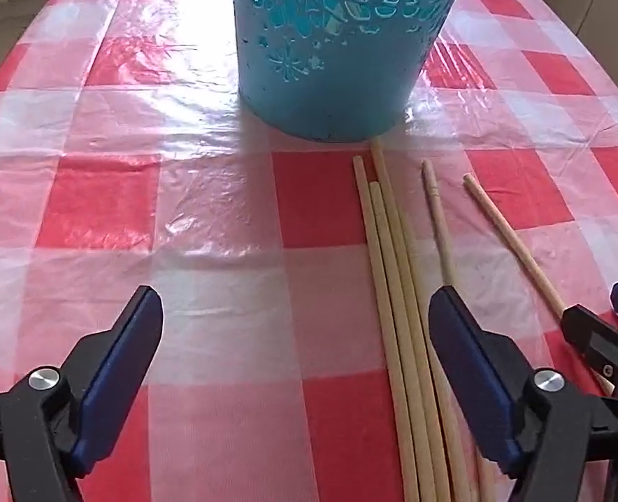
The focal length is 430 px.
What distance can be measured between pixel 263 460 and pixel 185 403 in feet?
0.111

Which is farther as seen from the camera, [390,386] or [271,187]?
[271,187]

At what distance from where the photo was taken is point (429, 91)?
0.254 meters

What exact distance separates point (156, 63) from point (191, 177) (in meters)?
0.098

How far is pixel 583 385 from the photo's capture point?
16.1cm

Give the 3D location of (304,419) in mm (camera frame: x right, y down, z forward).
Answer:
(-1, 61, 147)

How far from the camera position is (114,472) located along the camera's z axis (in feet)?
0.407

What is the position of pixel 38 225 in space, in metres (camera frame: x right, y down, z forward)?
(-0.123, -0.007, 0.168)

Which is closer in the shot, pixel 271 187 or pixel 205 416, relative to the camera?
pixel 205 416

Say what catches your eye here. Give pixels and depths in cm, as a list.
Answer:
- red-and-white checked table (170,208): 18.5 cm

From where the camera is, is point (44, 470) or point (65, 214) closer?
point (44, 470)

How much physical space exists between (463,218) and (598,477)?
0.145m

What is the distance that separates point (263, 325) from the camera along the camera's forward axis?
0.164 meters

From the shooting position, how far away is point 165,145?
8.04 inches

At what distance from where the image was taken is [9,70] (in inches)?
8.52

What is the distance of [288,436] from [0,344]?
0.383 ft

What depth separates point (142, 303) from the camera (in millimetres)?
107

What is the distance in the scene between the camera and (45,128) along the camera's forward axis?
198 mm
